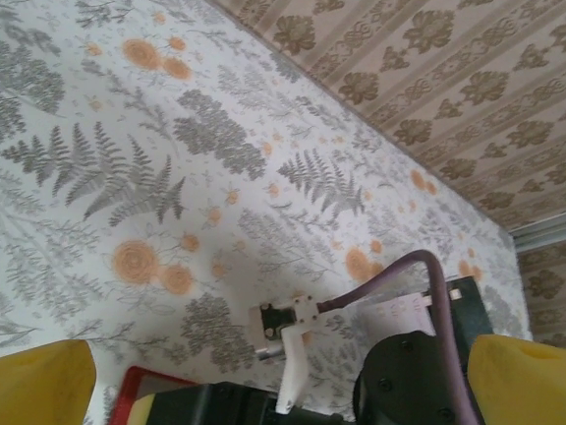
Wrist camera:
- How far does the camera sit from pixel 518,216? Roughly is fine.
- 87 cm
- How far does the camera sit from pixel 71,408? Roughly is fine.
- 8 cm
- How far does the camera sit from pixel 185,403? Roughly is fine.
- 22 cm
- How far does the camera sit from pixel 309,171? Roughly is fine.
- 52 cm
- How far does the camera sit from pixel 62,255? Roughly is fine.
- 30 cm
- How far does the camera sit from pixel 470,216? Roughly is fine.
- 77 cm
